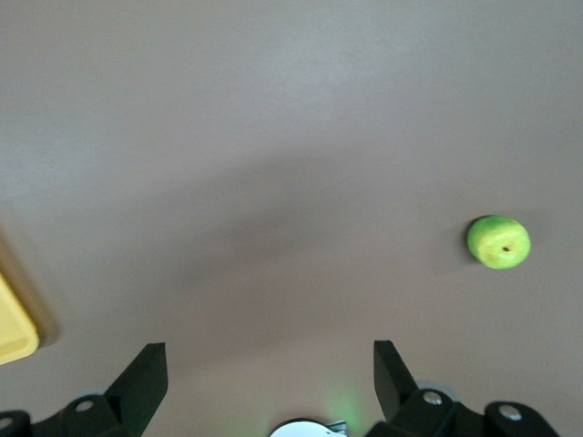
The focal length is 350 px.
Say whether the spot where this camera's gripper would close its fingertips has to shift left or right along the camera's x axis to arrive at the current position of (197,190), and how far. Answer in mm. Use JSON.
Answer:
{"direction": "left", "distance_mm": 141}

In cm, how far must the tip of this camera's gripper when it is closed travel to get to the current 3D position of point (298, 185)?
40.8

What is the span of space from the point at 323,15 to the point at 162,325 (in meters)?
0.565

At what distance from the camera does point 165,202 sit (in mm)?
561

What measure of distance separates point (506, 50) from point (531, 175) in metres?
0.194

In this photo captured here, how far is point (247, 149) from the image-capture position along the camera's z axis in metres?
0.538

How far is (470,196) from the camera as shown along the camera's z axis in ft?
1.846

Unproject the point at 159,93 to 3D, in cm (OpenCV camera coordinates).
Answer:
(-19.6, -18.5, 51.2)

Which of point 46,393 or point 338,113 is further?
point 46,393

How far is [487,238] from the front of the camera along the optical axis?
0.527 meters

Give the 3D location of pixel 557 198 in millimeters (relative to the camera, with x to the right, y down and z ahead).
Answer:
(428, -34, 565)

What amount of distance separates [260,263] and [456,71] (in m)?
0.420

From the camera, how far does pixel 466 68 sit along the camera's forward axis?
0.506 meters

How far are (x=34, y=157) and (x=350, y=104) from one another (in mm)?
489

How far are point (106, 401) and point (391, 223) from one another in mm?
518

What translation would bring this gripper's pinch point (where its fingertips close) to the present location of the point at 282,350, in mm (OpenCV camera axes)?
(-9, 181, 482)

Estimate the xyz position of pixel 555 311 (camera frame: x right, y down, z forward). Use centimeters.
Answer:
(46.9, 16.5, 62.6)

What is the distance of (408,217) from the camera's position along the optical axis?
572mm

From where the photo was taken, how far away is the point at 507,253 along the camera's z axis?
0.524 m

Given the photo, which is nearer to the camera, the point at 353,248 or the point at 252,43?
the point at 252,43

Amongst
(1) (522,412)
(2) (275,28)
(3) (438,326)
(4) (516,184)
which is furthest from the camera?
(3) (438,326)

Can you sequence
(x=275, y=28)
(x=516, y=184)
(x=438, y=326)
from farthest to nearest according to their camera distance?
(x=438, y=326), (x=516, y=184), (x=275, y=28)

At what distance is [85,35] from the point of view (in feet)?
1.603

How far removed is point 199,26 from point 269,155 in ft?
0.659

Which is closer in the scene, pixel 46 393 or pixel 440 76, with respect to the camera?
pixel 440 76

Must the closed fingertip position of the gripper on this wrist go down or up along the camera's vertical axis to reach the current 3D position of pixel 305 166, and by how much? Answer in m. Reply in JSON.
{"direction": "up", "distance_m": 0.143}

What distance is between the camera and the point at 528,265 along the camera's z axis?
59.9 cm
